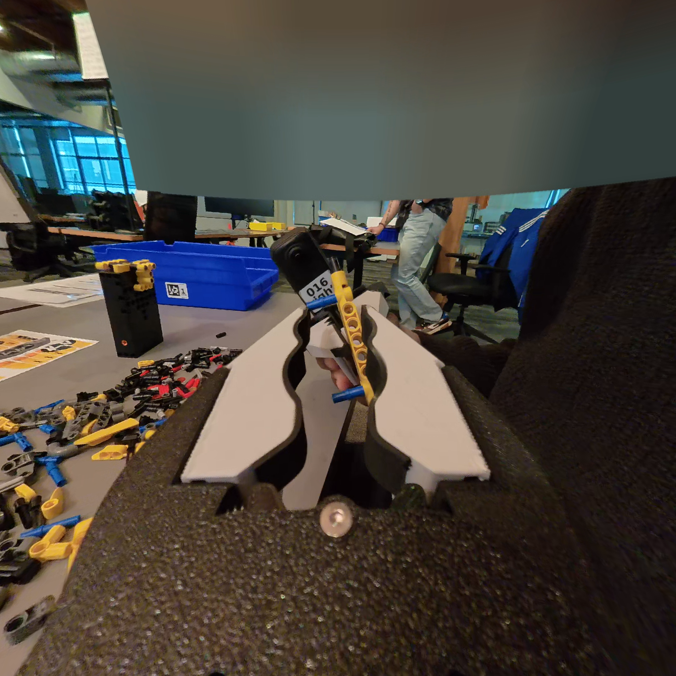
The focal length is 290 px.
the spot at 472,316 depth value: 3092 mm
the spot at 12,21 rearward offset from the spot at 118,301: 3524 mm
the spot at 472,316 / the spot at 118,301 distance: 3256 mm
straight-line distance the spot at 12,21 to the spot at 519,489: 7279 mm
true distance the spot at 259,330 to the spot at 114,291: 195 mm
the spot at 145,301 distance from viewpoint: 358 mm
